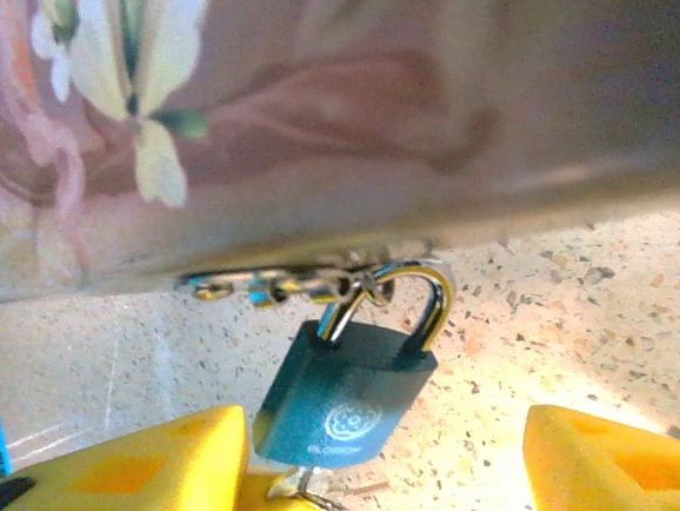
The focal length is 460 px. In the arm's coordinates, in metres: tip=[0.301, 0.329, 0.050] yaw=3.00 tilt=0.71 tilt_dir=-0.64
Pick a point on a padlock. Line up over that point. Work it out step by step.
Padlock: at (340, 412)
Going straight down, the gripper lands at: (385, 427)
Offset right in the picture ≈ -0.003 m
Offset up in the picture ≈ 0.007 m
Picture right, in the arm's axes = (cos(yaw), sin(yaw)) = (cos(3.00), sin(3.00)) = (-0.990, 0.141)
Picture up, in the arm's axes = (-sin(yaw), cos(yaw)) = (-0.141, -0.990)
Move = offset right * picture right + offset up * picture up = -0.003 * (-0.990, 0.141) + 0.007 * (-0.141, -0.990) = (0.002, -0.007) m
Goal = tip + move = (0.301, 0.329) + (0.002, -0.007) = (0.303, 0.322) m
Distance to move = sqrt(0.002^2 + (-0.007)^2) = 0.007 m
Lined up already (within 0.02 m)? 0.007 < 0.02, so yes
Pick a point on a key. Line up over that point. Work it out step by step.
Key: at (312, 498)
Going straight down, the gripper lands at: (385, 427)
Offset right in the picture ≈ -0.012 m
Offset up in the picture ≈ -0.016 m
Picture right, in the arm's axes = (cos(yaw), sin(yaw)) = (cos(3.00), sin(3.00)) = (-0.990, 0.141)
Picture up, in the arm's axes = (-sin(yaw), cos(yaw)) = (-0.141, -0.990)
Move = offset right * picture right + offset up * picture up = -0.012 * (-0.990, 0.141) + (-0.016) * (-0.141, -0.990) = (0.014, 0.014) m
Goal = tip + move = (0.301, 0.329) + (0.014, 0.014) = (0.315, 0.343) m
Distance to move = sqrt(0.014^2 + 0.014^2) = 0.01980 m
Lined up already (within 0.02 m)? 0.01980 < 0.02, so yes
